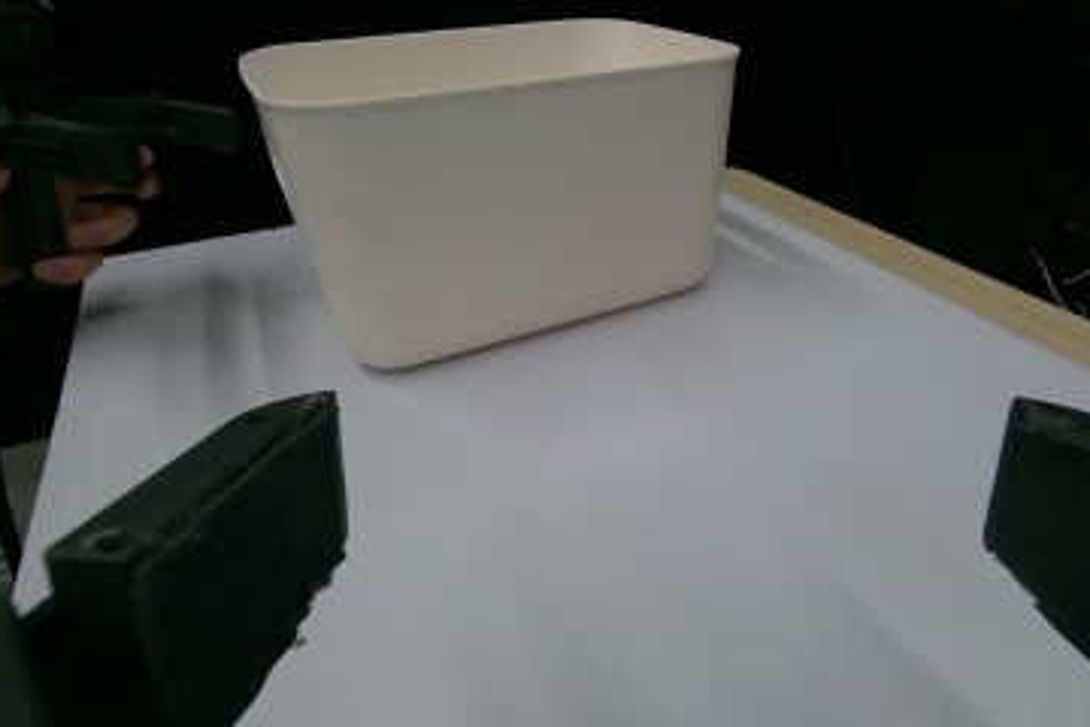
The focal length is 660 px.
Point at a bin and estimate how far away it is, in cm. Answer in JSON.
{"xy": [504, 183], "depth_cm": 33.1}
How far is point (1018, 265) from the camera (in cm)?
136.5
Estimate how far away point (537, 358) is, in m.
0.377
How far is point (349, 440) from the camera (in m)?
0.320
